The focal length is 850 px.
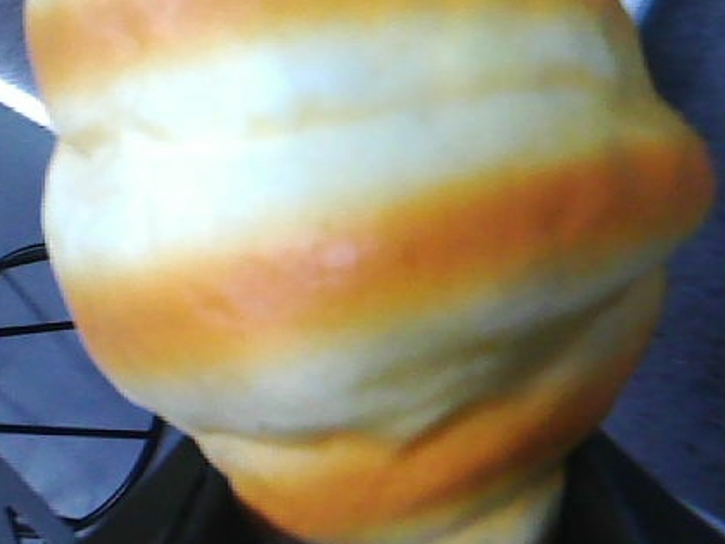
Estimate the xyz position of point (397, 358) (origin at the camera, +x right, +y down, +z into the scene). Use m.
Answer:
(0.003, 0.007, 0.070)

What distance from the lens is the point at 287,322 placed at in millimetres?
68

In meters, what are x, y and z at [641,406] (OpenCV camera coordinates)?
(0.083, 0.040, 0.255)

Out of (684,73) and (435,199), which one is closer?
(435,199)

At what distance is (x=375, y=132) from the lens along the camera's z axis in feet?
0.222

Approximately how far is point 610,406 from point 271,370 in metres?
0.041

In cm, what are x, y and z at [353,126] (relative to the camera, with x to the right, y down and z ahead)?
(-0.1, -1.2, 6.8)

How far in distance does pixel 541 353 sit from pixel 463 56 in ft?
0.091

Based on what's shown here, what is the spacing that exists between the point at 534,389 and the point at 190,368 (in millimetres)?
32

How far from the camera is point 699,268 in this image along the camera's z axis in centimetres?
25.4

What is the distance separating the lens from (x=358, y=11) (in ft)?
0.222

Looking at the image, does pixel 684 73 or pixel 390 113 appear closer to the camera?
pixel 390 113

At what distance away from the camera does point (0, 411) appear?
125.6cm

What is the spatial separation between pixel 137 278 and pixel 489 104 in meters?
0.033

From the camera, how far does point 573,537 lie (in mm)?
91

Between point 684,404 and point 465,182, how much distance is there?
20.7 centimetres

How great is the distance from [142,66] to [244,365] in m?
0.026

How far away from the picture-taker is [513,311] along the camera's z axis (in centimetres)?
7.2

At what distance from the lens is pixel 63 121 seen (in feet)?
0.253

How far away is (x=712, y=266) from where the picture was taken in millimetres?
252
